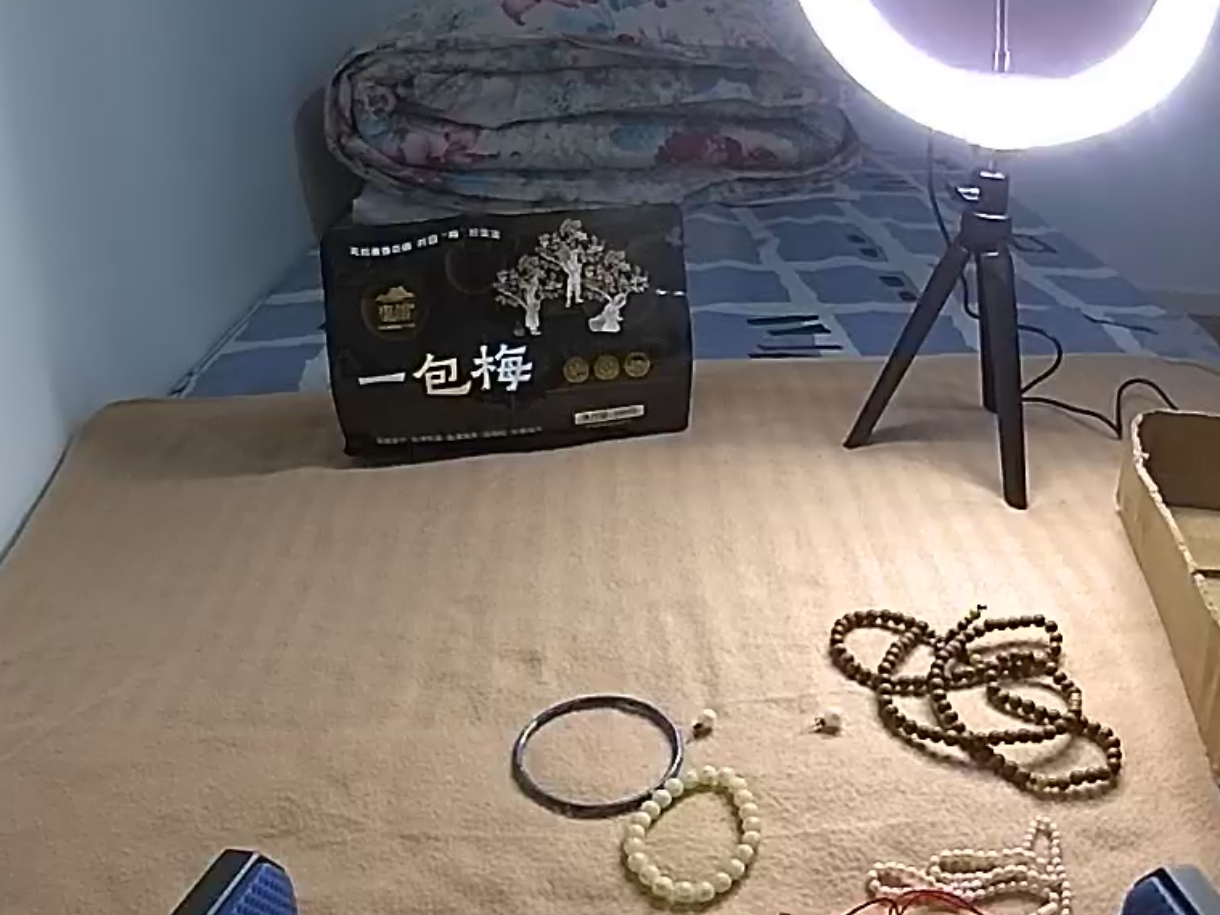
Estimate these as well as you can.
[request] Say the depth of the tan blanket at (x=227, y=639).
A) 105.6 centimeters
B) 31.6 centimeters
C) 70.6 centimeters
D) 47.2 centimeters
[reply] D
[request] Am I right that the black printed box at (x=476, y=335) is wider than 40 centimeters?
A) Yes
B) No
[reply] B
[request] Tell me how long the black printed box at (x=476, y=335) is, end to end.
A) 7.2 centimeters
B) 23.2 centimeters
C) 12.9 centimeters
D) 41.7 centimeters
[reply] B
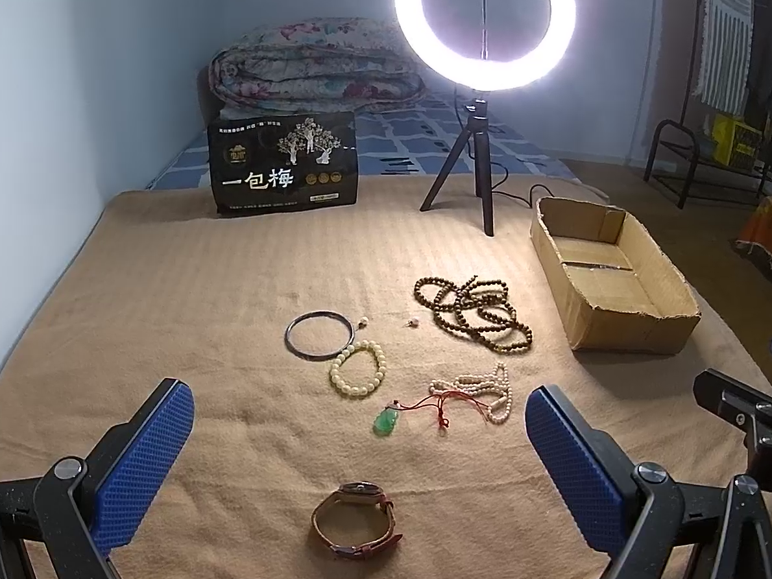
[request] Say the depth of the cardboard box at (x=619, y=296).
A) 44.2 centimeters
B) 31.5 centimeters
C) 62.1 centimeters
[reply] A
